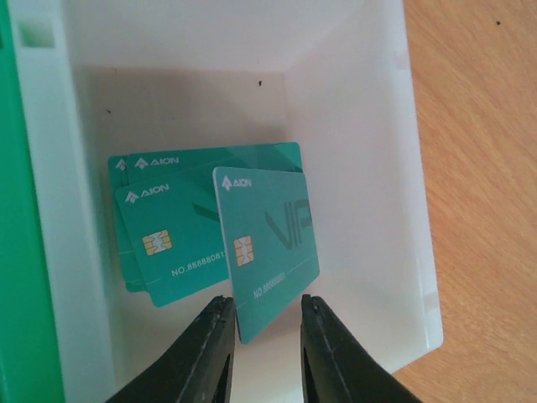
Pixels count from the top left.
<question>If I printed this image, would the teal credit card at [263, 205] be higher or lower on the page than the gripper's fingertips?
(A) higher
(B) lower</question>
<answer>(A) higher</answer>
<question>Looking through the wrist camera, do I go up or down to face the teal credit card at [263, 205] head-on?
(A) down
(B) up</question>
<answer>(B) up</answer>
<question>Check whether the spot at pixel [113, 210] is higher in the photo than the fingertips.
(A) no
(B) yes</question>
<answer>(B) yes</answer>
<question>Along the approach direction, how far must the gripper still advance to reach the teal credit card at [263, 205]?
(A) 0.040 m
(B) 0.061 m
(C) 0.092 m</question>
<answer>(A) 0.040 m</answer>
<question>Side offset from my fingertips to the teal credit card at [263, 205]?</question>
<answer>0.002 m left</answer>
